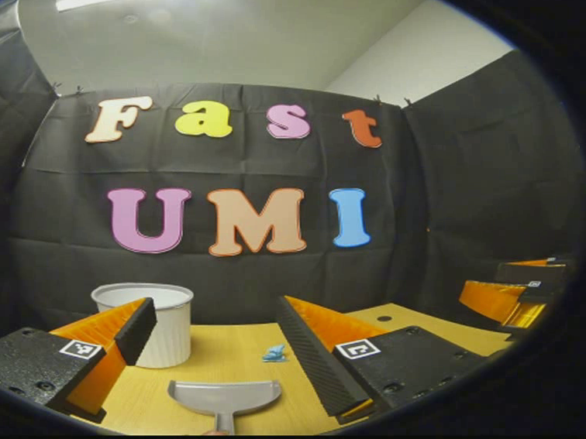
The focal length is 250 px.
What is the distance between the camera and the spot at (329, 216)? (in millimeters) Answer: The depth is 825 millimeters.
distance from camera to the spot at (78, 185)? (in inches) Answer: 21.8 inches.
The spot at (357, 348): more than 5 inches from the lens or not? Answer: No
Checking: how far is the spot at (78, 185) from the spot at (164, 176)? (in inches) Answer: About 12.1 inches, straight-line.
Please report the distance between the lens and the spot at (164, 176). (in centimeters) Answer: Looks like 66.2 centimeters.
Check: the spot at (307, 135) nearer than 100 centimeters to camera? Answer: Yes
